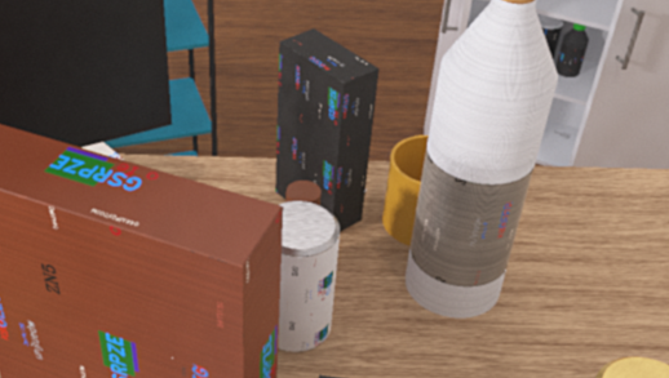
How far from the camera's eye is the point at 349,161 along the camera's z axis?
841 mm

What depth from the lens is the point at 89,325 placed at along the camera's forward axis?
52.6 cm

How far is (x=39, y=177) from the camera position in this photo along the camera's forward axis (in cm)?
49.0

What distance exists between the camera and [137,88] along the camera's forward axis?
0.736m

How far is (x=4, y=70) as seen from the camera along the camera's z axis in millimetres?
666

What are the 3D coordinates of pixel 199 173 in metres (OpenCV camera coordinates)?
(-0.146, -0.017, 0.953)

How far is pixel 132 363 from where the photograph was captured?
533 millimetres

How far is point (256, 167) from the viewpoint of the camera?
3.177ft

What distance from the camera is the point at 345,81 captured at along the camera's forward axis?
2.546ft

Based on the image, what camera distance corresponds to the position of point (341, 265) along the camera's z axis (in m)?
0.857
